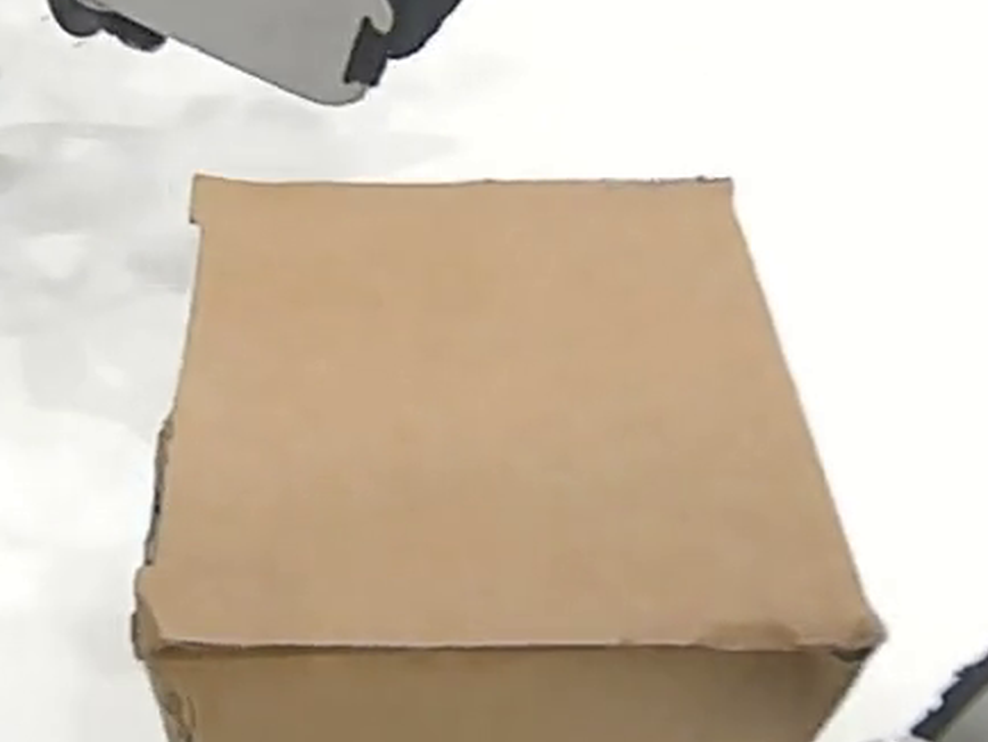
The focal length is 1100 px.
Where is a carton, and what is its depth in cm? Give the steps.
Pixel: (501, 401)
Opposite edges: (147, 537), (848, 543)
Size in the image = √((848 − 147)² + (543 − 537)²) = 701 px
Real size ≈ 8.0 cm
Distance from the camera = focal length × real size ÷ size in the image = 1100 × 8.0 ÷ 701 = 12.6 cm
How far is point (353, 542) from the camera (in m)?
0.124
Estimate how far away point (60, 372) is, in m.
0.257
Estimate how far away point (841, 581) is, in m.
0.119
